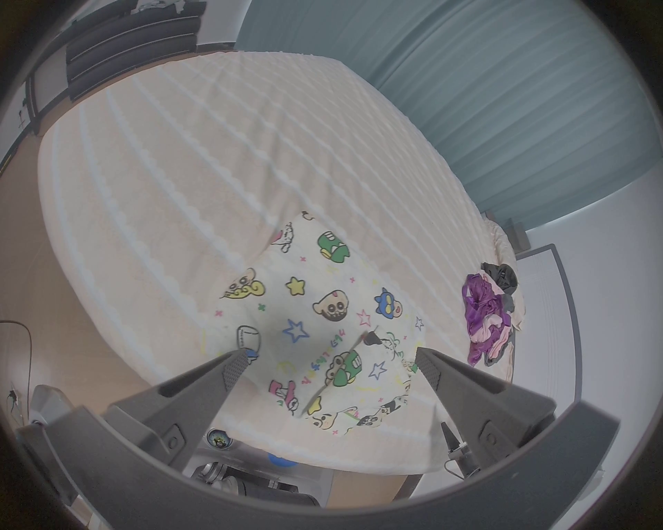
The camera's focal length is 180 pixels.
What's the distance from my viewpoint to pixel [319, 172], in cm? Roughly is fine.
Roughly 32 centimeters from the viewpoint.
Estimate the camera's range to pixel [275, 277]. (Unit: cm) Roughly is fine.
I'd say 19 centimeters.
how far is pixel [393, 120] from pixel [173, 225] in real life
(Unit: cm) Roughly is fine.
That's roughly 95 centimeters.
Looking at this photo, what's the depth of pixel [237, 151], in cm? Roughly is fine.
Roughly 24 centimeters from the viewpoint.
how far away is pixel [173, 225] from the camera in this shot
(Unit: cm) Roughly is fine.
Depth: 17 centimeters.
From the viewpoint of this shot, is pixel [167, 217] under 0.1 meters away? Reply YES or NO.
NO
